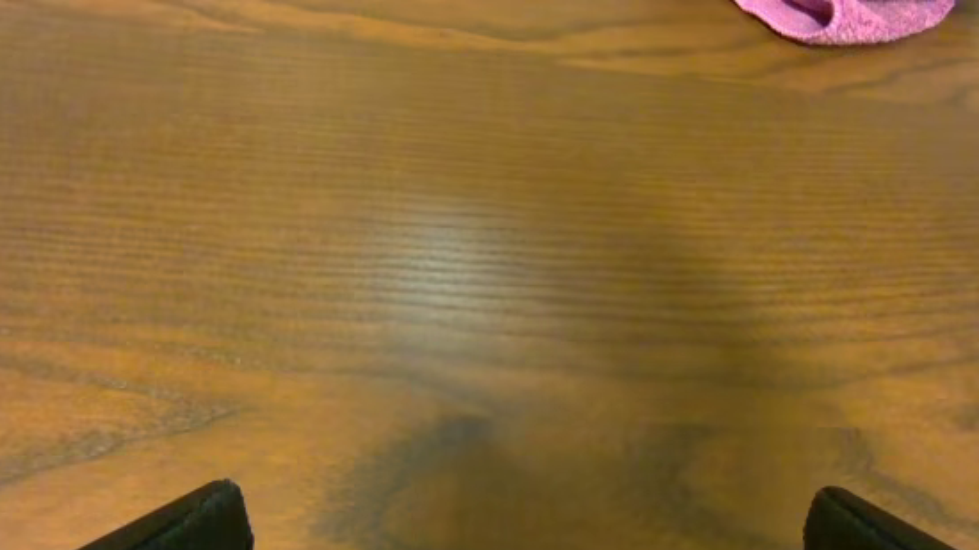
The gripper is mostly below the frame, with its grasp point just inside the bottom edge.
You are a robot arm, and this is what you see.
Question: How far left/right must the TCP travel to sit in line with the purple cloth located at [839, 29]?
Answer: 0.163 meters to the right

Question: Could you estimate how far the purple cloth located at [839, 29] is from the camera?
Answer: 0.296 meters

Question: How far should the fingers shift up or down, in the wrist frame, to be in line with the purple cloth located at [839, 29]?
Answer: 0.084 meters up

